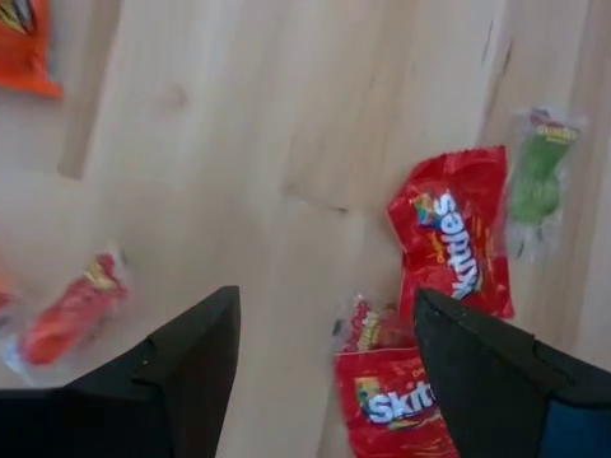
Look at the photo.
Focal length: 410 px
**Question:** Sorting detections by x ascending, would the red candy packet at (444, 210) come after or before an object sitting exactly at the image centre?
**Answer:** after

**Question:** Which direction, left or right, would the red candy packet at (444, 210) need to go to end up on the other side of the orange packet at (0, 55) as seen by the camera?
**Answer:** left

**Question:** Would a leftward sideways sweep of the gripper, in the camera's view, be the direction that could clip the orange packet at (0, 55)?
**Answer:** yes

